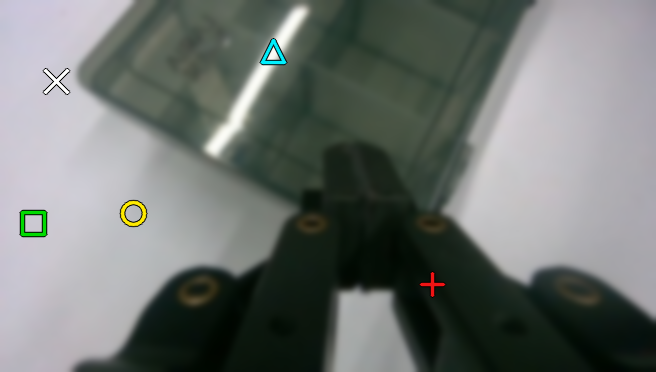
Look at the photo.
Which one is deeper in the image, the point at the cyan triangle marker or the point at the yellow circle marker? The point at the yellow circle marker
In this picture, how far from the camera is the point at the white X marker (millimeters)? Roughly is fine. 168 millimeters
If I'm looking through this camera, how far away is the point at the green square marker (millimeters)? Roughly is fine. 150 millimeters
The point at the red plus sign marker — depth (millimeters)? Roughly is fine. 63 millimeters
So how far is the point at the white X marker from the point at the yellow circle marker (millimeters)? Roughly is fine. 82 millimeters
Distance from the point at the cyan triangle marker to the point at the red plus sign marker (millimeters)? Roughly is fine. 105 millimeters
